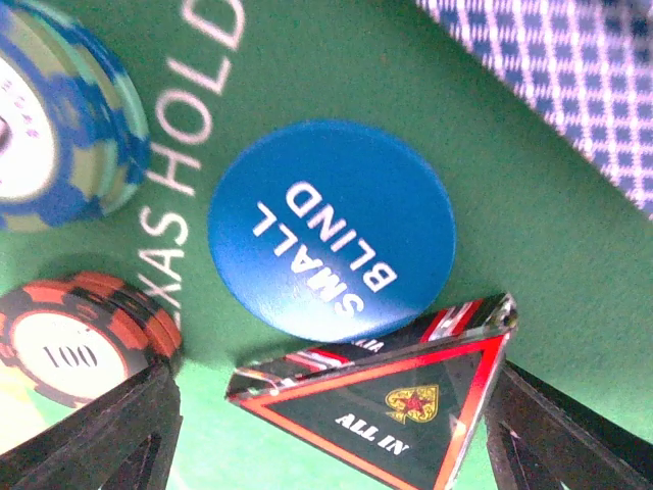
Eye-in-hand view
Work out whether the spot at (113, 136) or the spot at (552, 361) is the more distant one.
the spot at (552, 361)
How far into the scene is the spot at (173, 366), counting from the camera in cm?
9.9 cm
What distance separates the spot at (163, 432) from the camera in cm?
9.1 cm
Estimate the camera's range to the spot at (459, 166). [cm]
7.1 cm
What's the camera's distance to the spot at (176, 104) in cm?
7.2 cm
